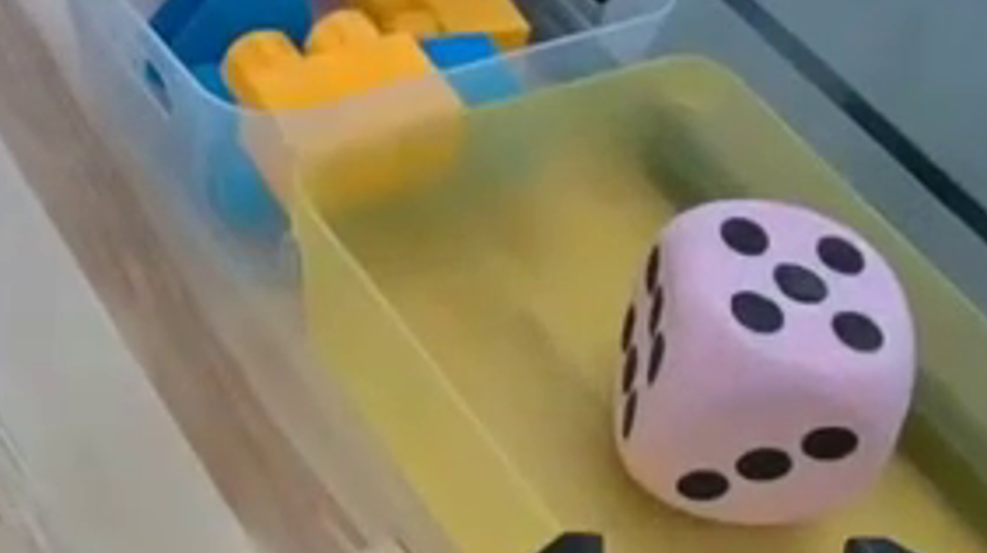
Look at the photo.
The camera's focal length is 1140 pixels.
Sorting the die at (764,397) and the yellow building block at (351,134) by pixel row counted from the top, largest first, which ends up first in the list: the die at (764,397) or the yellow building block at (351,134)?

the die

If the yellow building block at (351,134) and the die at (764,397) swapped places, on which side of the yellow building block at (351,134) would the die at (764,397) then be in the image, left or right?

left

